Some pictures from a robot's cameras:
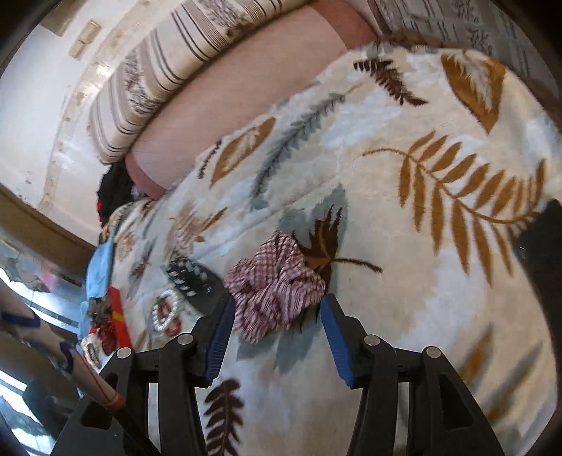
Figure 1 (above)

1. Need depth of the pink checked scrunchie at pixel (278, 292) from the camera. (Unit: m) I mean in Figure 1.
The camera sees the pink checked scrunchie at pixel (278, 292) at a depth of 0.150m.
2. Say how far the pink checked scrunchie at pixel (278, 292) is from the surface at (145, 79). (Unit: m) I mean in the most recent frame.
The distance from the pink checked scrunchie at pixel (278, 292) to the surface at (145, 79) is 0.549m.
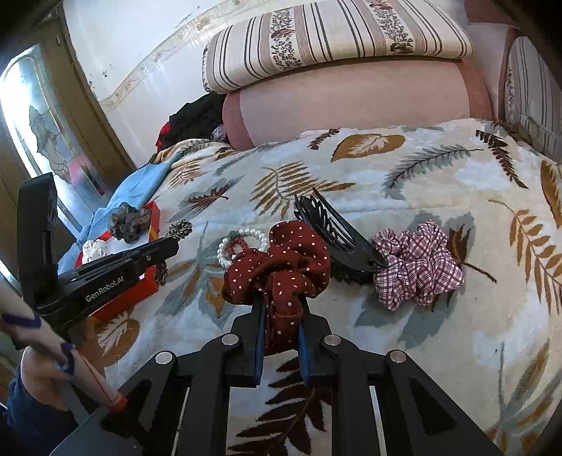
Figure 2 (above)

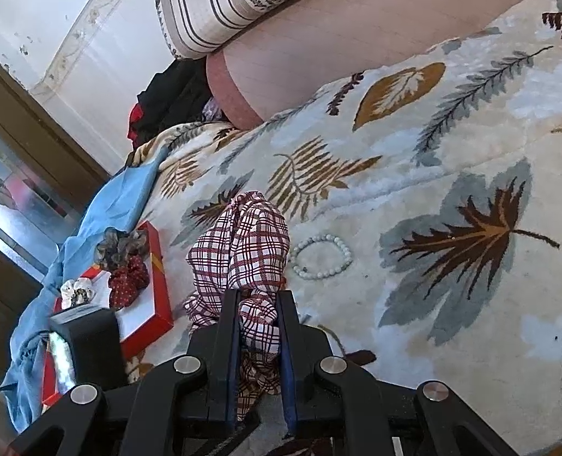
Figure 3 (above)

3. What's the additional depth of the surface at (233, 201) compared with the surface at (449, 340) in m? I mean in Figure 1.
The depth of the surface at (233, 201) exceeds that of the surface at (449, 340) by 0.199m.
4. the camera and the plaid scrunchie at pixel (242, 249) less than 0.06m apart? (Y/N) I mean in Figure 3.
N
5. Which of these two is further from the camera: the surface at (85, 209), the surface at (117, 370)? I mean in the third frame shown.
Comparing the surface at (85, 209) with the surface at (117, 370), the object at greater depth is the surface at (85, 209).
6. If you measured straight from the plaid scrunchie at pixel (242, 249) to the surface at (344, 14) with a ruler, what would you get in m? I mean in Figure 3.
The surface at (344, 14) lies at a distance from the plaid scrunchie at pixel (242, 249) of about 0.545m.
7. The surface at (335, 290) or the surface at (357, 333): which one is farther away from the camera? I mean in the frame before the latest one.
Of the surface at (335, 290) and the surface at (357, 333), the one farther from the camera is the surface at (335, 290).
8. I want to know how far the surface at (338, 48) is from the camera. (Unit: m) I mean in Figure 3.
Seen from the camera, the surface at (338, 48) lies at a depth of 0.537m.
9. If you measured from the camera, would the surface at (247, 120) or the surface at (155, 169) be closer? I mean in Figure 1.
Between the surface at (155, 169) and the surface at (247, 120), the nearer to the camera turns out to be the surface at (247, 120).
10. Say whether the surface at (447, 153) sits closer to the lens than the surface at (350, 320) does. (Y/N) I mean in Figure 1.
N
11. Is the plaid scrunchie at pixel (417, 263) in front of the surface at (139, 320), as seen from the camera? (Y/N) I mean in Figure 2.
Y
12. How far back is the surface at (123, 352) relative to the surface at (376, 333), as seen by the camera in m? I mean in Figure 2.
The front-to-back separation from the surface at (376, 333) back to the surface at (123, 352) is 0.051m.
